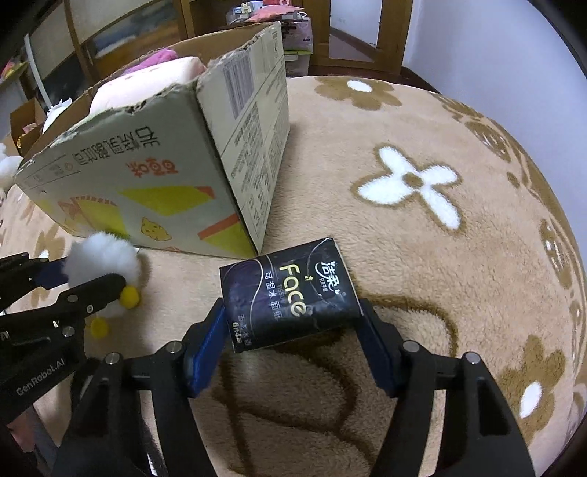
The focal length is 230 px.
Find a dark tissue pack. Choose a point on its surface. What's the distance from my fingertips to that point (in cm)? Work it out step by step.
Where the fingertips would meet: at (294, 306), depth ~ 12.9 cm
Dark tissue pack: at (296, 292), depth ~ 10.3 cm
Ahead = object depth - fingertip depth = 10.3 - 12.9 = -2.6 cm
Right of the fingertips ~ 0.1 cm
Down from the fingertips ~ -1.4 cm
Total distance = sqrt(ahead**2 + right**2 + down**2) = sqrt((-2.6)**2 + 0.1**2 + (-1.4)**2) = 3.0 cm
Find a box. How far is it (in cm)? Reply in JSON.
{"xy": [178, 171], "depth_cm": 7.2}
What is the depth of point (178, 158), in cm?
6.6
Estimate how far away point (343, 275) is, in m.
0.106
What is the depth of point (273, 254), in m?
0.115
